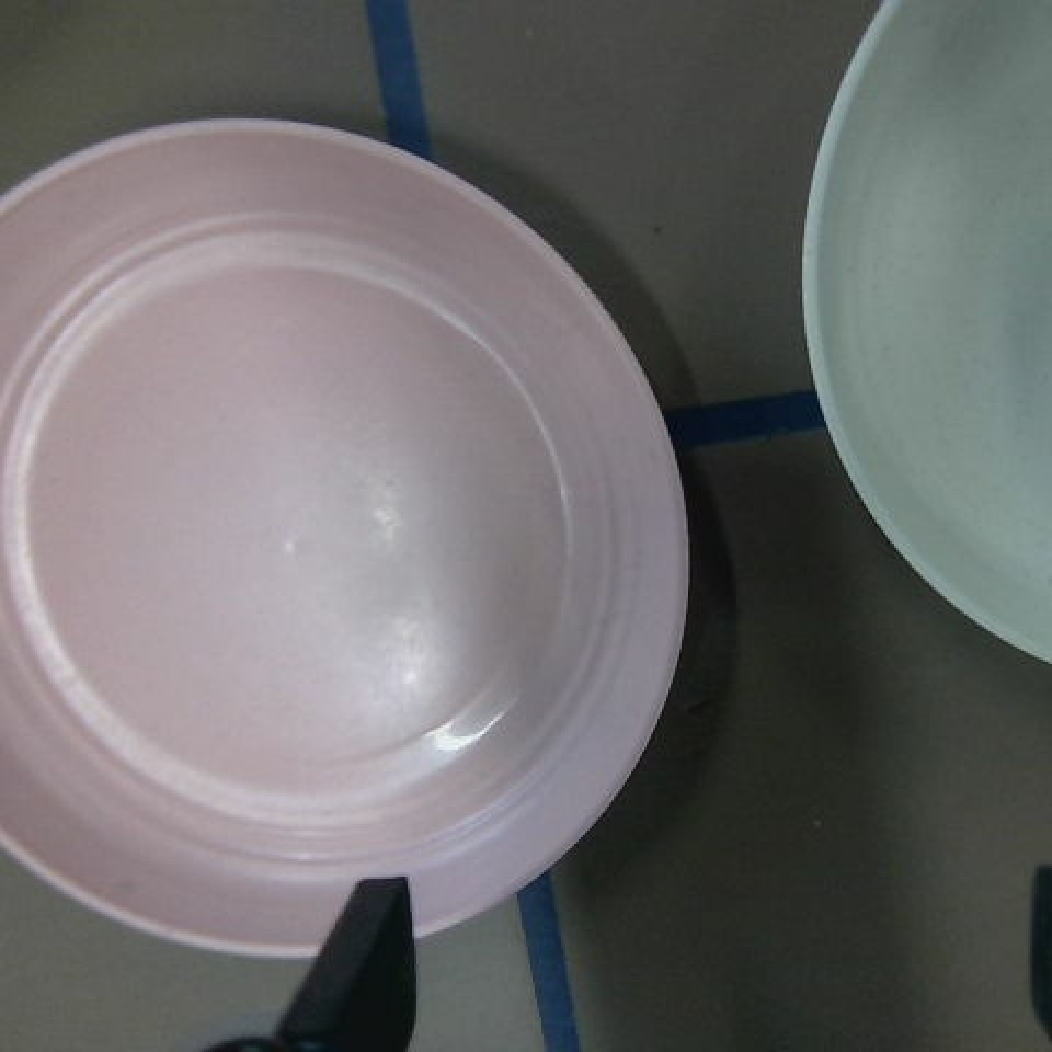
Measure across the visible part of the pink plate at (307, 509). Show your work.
Physical size ≈ 20.3 cm
Edge pixels: (307, 126), (307, 952)
Size in pixels = 952 − 126 = 826 px
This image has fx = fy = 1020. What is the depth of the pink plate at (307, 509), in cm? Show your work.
Distance from the camera = focal length × physical size / size in pixels = 1020 × 20.3 / 826 = 25.1 cm
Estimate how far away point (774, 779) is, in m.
0.273
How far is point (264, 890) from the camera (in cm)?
26.9
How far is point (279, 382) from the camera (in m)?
0.252
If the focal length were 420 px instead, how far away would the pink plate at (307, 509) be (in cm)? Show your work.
Distance from the camera = focal length × physical size / size in pixels = 420 × 20.3 / 826 = 10.3 cm
